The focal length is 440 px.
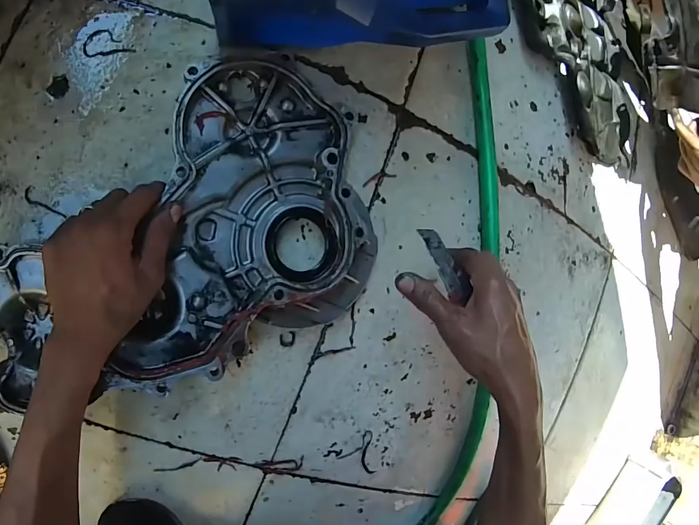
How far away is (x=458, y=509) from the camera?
492 millimetres

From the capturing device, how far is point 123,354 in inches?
12.76

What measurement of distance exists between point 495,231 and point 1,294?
0.49m

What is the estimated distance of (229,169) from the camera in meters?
0.35

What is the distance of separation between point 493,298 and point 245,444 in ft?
0.91

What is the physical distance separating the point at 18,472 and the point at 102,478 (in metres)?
0.14

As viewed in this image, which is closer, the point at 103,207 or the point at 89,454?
the point at 103,207

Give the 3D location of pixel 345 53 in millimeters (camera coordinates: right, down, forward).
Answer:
(2, -211, 404)

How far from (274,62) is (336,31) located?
6.4 centimetres

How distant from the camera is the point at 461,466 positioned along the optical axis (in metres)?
0.50

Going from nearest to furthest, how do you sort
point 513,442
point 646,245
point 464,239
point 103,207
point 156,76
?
point 103,207
point 513,442
point 156,76
point 464,239
point 646,245

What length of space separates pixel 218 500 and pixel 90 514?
0.14 metres

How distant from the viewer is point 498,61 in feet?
1.55

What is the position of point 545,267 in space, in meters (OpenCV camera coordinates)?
(0.256, 0.001, 0.525)

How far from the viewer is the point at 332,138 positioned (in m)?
0.39

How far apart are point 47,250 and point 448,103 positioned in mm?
419

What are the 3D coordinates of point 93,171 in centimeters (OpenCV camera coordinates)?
(-22.0, -8.6, 32.9)

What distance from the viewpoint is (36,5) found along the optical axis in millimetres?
286

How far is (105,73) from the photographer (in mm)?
323

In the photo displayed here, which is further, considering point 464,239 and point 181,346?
point 464,239

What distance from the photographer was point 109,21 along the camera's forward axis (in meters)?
0.32

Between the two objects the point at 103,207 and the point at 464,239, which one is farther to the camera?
the point at 464,239

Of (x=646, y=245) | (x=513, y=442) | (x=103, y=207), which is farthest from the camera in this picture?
(x=646, y=245)
